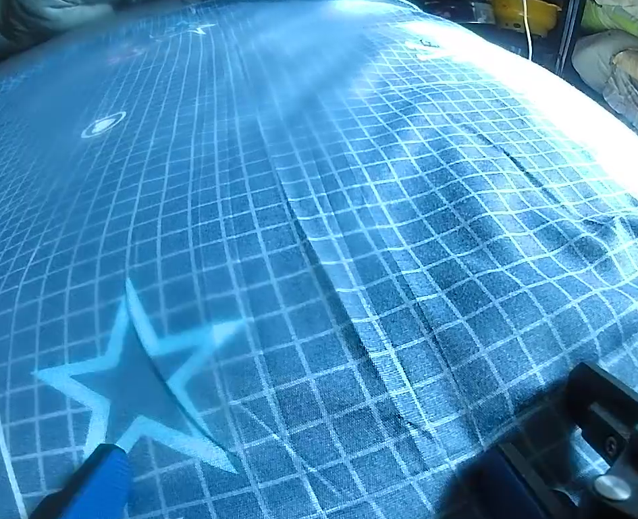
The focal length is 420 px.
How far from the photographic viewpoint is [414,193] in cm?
17.6

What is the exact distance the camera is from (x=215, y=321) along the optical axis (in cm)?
13.3

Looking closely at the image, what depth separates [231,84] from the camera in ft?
0.947

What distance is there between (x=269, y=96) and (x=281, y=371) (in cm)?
20.6

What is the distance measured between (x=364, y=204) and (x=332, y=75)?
6.24 inches

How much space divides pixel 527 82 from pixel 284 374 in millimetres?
287

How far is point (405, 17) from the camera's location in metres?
0.418

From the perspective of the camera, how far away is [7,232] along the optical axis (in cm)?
18.9

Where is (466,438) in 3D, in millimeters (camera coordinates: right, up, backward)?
(40, -46, -99)

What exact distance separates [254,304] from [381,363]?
0.047 m

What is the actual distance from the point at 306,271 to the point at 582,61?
115.0 cm

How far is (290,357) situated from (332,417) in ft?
0.077

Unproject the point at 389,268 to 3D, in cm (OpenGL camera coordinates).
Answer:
(2.5, -0.3, -14.4)

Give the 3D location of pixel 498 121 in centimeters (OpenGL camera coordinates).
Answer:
(10.4, 8.5, -22.2)

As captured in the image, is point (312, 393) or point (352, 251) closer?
point (312, 393)

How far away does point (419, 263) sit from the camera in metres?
0.145

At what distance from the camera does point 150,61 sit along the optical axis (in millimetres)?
383

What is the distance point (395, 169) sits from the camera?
0.190 m

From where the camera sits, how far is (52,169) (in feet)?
0.760

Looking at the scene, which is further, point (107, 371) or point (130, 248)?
point (130, 248)
